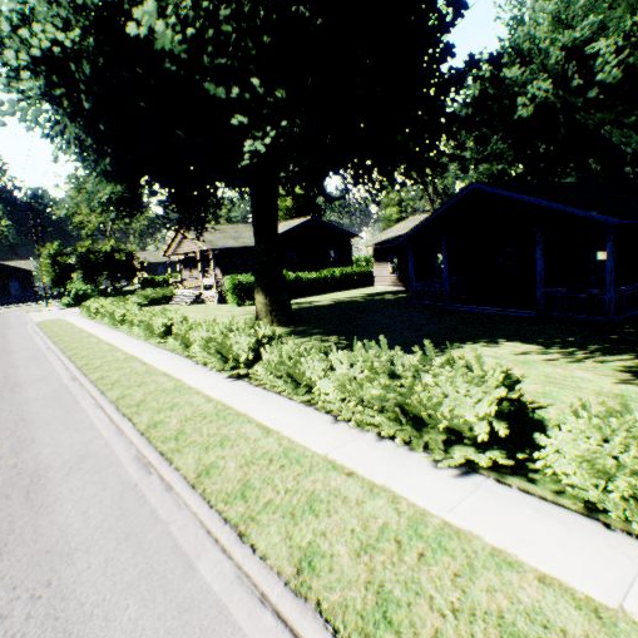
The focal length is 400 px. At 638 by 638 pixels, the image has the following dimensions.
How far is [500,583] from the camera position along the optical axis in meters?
4.03

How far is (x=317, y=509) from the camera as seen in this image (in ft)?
17.6

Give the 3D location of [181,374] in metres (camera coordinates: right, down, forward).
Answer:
(-4.25, 1.67, 12.42)

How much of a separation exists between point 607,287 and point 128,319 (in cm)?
2141

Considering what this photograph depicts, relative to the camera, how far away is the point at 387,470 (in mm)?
6142

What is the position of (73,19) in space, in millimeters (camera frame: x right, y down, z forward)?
(-9256, -11282, 14380)

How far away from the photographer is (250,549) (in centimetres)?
477

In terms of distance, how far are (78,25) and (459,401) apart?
1802 cm

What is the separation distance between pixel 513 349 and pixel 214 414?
8879mm

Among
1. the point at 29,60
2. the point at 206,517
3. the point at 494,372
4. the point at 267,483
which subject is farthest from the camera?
the point at 29,60

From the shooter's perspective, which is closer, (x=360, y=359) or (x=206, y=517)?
(x=206, y=517)

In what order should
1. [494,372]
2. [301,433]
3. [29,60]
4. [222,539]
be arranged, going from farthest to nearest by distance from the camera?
[29,60]
[301,433]
[494,372]
[222,539]

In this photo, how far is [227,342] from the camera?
39.5ft

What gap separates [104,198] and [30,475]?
16209mm

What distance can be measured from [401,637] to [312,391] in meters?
6.08

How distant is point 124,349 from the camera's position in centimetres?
1710

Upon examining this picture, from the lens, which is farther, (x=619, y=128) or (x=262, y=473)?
(x=619, y=128)

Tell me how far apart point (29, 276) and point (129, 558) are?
7839 cm

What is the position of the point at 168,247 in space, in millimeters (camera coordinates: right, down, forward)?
(-14342, -6850, 37728)

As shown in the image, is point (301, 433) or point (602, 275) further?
point (602, 275)

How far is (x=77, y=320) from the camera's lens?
2941 centimetres

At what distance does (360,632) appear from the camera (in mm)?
3667

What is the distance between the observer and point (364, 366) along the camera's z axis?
782 cm
